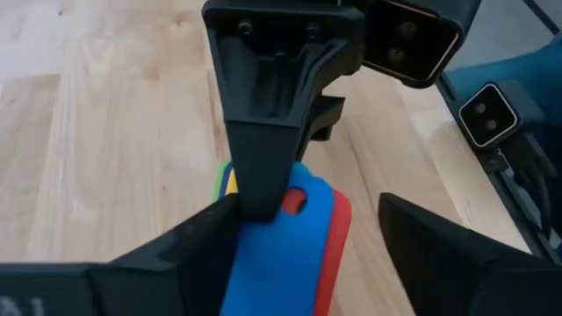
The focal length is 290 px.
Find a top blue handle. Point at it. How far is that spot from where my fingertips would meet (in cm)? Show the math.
Where the fingertips would meet: at (309, 210), depth ≈ 11.0 cm
Top blue handle: at (294, 233), depth ≈ 9.4 cm
Ahead = object depth - fingertip depth = 9.4 - 11.0 = -1.6 cm
Right of the fingertips ≈ -0.6 cm
Down from the fingertips ≈ 0.5 cm
Straight-line distance = √(ahead² + right² + down²) = √((-1.6)² + (-0.6)² + 0.5²) = 1.8 cm
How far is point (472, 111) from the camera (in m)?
0.254
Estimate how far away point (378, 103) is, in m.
0.281
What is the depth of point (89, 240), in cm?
20.5
